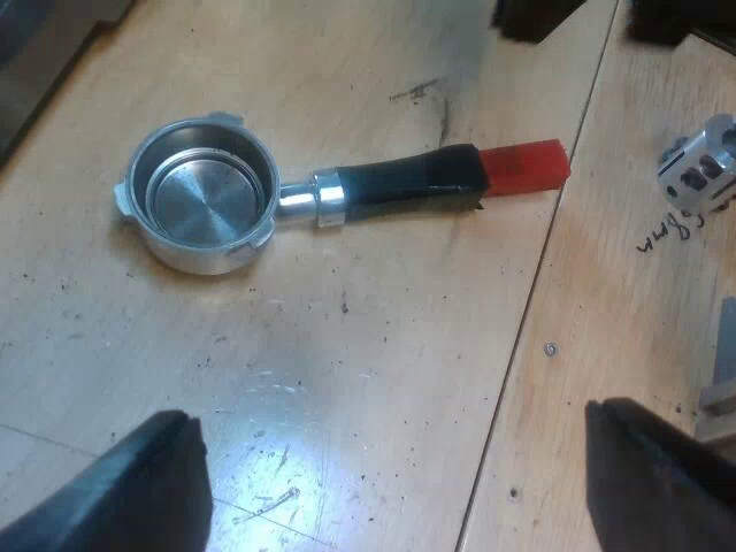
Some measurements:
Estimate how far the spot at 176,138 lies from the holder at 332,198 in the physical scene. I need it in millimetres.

71 mm.

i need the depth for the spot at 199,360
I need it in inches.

11.4 in.

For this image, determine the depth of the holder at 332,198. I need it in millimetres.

313 mm.

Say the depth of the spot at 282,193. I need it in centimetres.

30.9 cm.

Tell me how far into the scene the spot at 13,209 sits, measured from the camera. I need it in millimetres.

297 mm.

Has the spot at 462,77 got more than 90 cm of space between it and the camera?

No.

